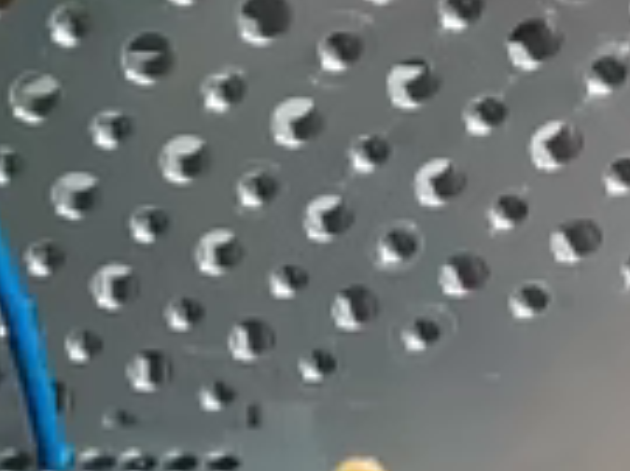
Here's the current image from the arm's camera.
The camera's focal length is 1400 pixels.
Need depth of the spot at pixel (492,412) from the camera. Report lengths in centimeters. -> About 27.7 cm.
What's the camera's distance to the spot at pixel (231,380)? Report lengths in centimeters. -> About 26.4 cm.
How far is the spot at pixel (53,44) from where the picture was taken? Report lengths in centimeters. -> About 22.6 cm.
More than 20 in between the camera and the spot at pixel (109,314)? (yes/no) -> No.
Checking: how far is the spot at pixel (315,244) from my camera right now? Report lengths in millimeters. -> About 252 mm.
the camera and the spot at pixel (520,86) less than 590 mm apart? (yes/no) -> Yes.
